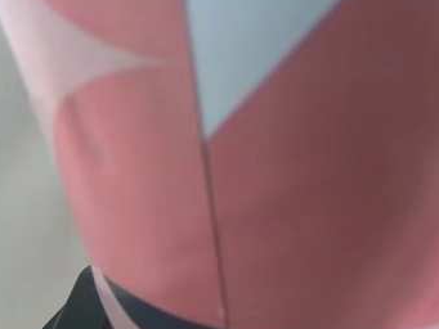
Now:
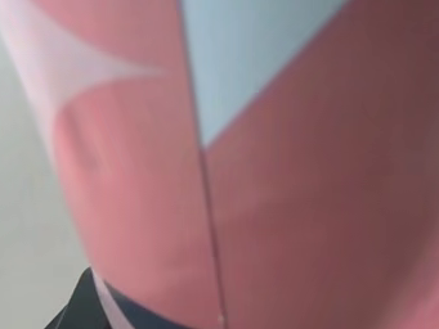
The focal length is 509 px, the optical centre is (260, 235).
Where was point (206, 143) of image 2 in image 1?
moved
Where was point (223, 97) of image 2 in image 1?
moved
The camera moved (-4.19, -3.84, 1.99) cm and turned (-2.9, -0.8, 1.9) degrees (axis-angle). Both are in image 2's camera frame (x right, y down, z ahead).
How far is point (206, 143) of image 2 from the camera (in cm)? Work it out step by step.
Match in image 1: it moved, so can't triangulate
Depth by eye ≈ 4.4 cm
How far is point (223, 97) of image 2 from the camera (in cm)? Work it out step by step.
Match in image 1: it moved, so can't triangulate
Depth by eye ≈ 4.2 cm
